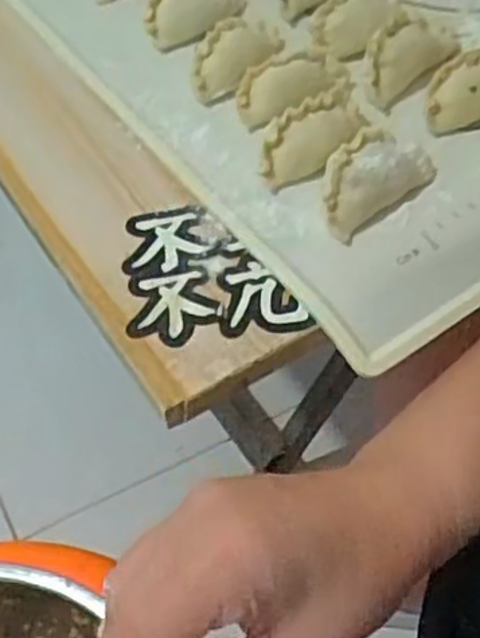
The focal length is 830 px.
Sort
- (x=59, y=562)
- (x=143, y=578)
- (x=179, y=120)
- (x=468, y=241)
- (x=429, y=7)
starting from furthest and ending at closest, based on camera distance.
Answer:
(x=59, y=562)
(x=429, y=7)
(x=179, y=120)
(x=468, y=241)
(x=143, y=578)

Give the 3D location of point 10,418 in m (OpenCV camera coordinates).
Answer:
(-0.242, 0.106, 0.880)

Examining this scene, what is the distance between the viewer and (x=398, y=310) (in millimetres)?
339

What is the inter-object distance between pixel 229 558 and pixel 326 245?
0.507 feet

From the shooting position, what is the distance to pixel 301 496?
10.77 inches

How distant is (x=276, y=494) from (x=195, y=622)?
52mm

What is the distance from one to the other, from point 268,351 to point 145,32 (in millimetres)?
196

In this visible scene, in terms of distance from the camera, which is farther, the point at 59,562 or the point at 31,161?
the point at 59,562

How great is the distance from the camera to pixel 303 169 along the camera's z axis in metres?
0.377

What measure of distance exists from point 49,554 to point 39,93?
0.282 metres

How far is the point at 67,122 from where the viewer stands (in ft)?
1.320

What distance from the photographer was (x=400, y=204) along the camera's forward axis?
363 millimetres

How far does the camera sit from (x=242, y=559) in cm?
24.7

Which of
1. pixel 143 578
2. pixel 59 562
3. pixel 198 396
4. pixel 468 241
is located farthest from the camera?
pixel 59 562

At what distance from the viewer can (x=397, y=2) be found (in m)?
0.443

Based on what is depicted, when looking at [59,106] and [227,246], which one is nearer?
[227,246]

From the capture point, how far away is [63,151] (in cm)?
39.0

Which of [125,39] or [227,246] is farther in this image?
[125,39]

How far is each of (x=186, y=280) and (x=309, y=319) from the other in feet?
0.181

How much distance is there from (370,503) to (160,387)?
0.094m

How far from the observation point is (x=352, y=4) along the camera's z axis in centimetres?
42.4

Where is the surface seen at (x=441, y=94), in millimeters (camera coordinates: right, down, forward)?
(93, -103, 386)

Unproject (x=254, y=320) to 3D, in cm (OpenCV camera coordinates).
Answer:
(0.6, 0.1, 33.3)
